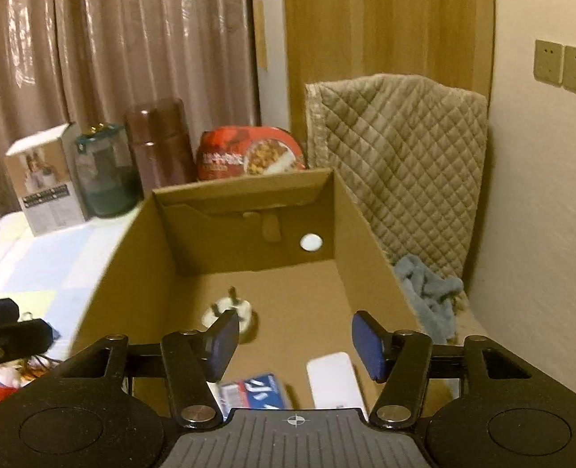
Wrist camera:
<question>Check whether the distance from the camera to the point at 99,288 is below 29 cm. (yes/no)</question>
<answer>yes</answer>
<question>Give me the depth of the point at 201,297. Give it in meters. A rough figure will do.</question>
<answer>Roughly 0.39 m.</answer>
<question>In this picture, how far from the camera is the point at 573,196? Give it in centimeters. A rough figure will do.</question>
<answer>Close to 47 cm.</answer>
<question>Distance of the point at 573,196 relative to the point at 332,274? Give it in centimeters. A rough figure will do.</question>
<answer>It's about 52 cm.</answer>
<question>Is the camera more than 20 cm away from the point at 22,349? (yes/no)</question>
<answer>no</answer>
